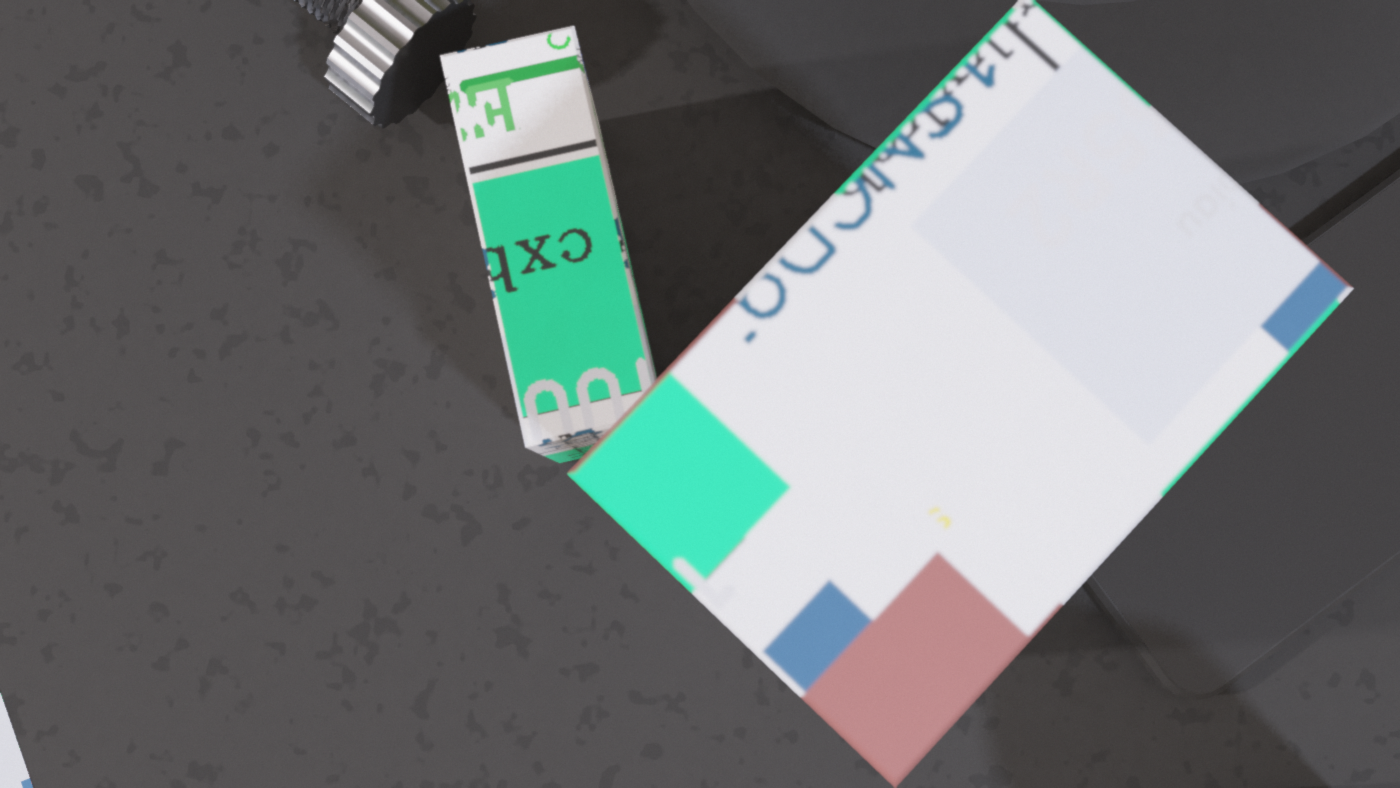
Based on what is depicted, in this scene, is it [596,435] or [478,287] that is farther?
[478,287]

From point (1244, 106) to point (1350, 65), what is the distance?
0.028m

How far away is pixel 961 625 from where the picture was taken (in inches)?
7.83

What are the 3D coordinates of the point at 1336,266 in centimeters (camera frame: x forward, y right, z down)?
(35.9, 15.8, -3.2)

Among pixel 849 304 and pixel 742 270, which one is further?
pixel 742 270

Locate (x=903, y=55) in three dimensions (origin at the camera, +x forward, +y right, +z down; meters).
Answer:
(0.360, 0.051, -0.084)

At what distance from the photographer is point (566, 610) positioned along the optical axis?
360 mm

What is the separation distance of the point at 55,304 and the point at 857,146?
0.681 ft

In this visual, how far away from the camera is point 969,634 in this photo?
19.9cm

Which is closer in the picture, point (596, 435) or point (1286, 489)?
point (596, 435)

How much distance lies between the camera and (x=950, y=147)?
0.673 feet

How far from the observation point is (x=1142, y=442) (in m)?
0.201

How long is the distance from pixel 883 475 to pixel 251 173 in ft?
0.756

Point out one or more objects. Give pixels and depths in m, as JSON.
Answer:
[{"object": "box", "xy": [550, 238], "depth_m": 0.296}]

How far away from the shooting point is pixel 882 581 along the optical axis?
0.654 ft

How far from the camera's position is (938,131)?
205mm

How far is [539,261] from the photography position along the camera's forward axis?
0.296 meters

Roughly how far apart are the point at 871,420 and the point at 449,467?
0.184 m
